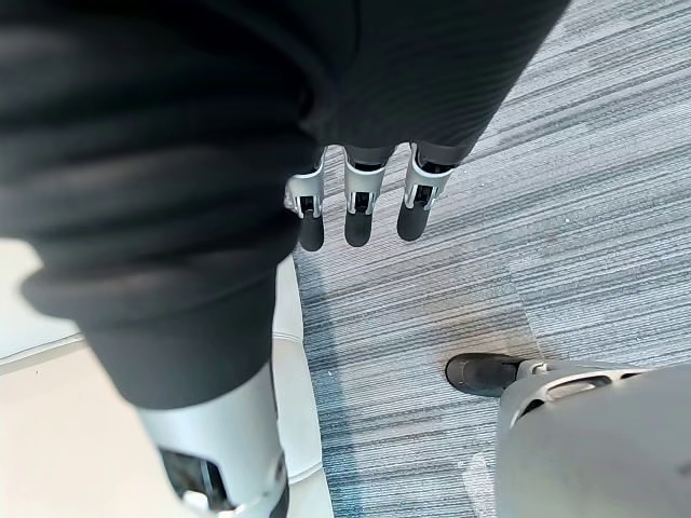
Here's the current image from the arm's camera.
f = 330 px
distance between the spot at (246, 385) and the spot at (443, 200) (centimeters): 59.6
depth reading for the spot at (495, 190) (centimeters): 57.4
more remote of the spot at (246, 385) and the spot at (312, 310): spot at (312, 310)
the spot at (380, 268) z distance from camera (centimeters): 61.6
